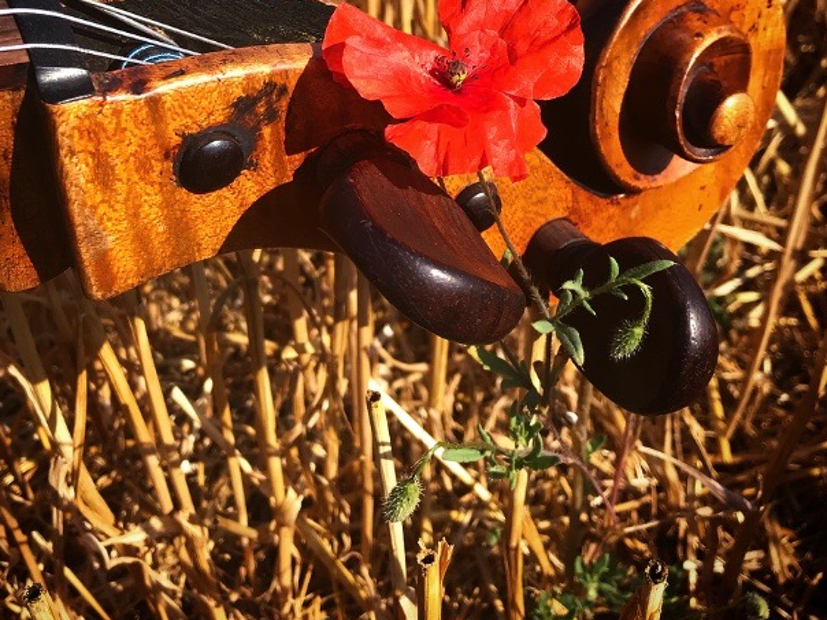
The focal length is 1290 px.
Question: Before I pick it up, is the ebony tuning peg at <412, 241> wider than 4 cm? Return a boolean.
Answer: false

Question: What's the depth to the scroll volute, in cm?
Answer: 33.2

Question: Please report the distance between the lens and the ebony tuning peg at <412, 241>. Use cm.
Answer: 28.5

